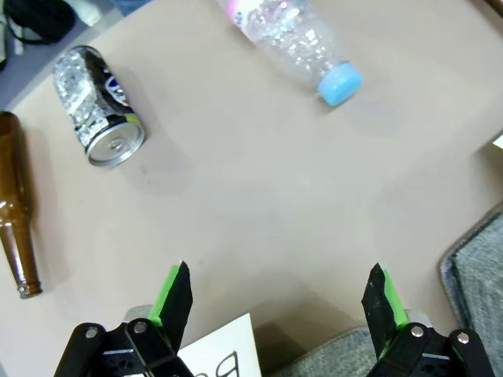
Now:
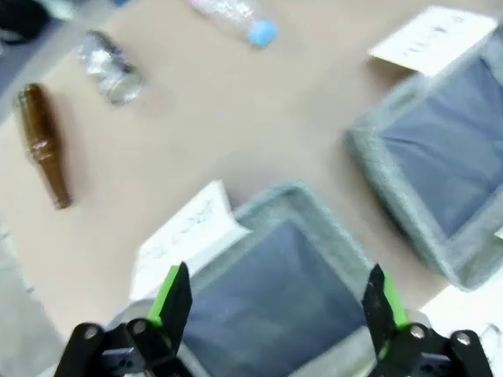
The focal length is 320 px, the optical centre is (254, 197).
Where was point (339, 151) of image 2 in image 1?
[430, 286]
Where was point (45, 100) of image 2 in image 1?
[16, 138]
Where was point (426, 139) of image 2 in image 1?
out of view
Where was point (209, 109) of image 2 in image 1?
[243, 197]
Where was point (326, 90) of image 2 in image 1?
[425, 189]
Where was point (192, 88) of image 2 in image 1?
[219, 158]
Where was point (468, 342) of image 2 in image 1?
on the gripper
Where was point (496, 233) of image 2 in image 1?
out of view
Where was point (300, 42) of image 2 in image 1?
[394, 106]
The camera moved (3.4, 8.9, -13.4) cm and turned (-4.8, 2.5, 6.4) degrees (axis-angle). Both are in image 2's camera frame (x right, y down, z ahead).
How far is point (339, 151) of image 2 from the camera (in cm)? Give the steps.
Same point in image 1: (430, 286)
Lens distortion: too large to triangulate
Estimated depth ≈ 36.2 cm
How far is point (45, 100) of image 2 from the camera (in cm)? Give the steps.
Same point in image 1: (16, 138)
Lens distortion: too large to triangulate
Estimated depth ≈ 37.7 cm
